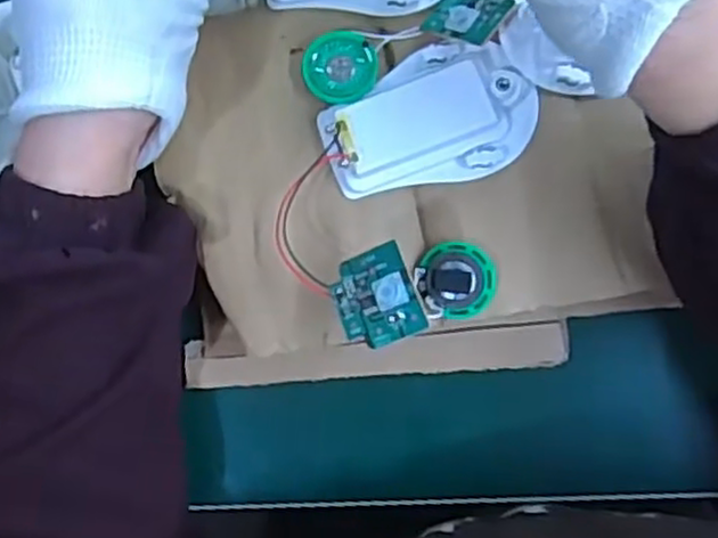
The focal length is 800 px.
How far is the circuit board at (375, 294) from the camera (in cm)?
26.9
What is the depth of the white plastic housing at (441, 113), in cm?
29.8
